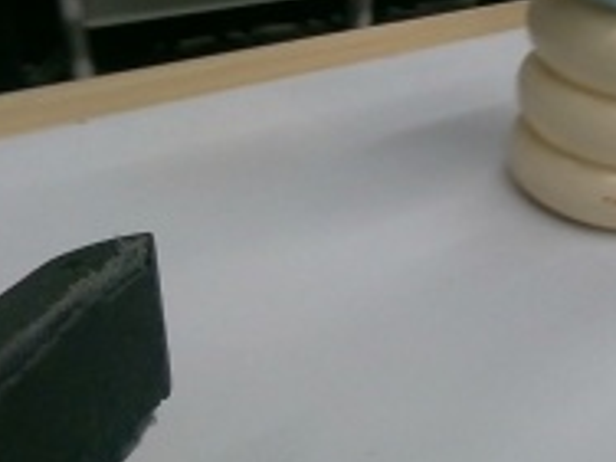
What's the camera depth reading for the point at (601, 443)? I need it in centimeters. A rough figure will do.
22
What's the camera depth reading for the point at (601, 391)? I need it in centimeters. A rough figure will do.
24
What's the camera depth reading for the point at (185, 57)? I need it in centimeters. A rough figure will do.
209
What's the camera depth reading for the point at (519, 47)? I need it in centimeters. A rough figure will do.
50
